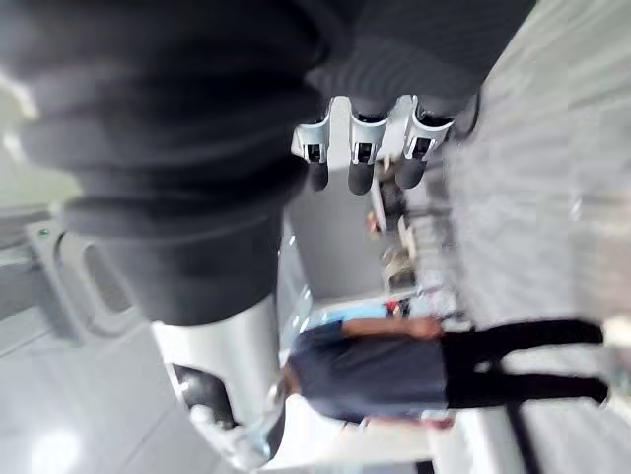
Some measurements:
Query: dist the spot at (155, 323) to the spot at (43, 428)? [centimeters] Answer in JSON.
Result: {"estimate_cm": 197.5}
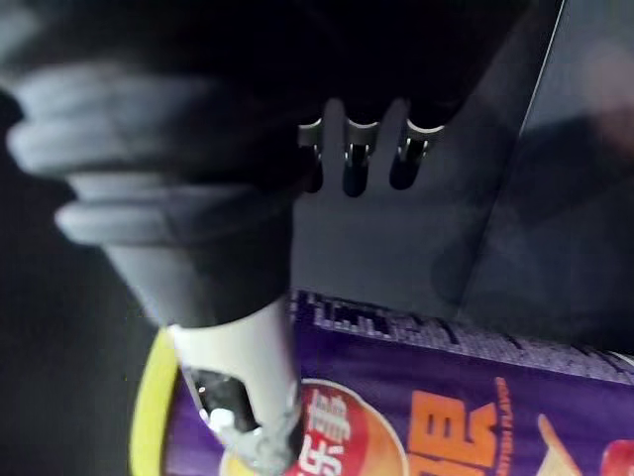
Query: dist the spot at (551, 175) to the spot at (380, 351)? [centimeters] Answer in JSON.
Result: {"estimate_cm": 22.6}
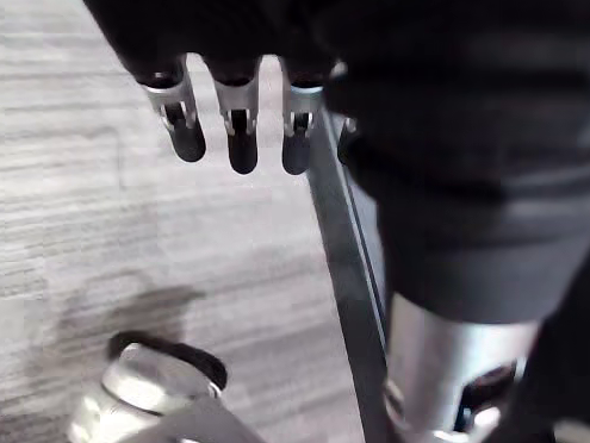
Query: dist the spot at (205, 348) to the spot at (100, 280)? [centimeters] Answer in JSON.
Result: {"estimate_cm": 19.2}
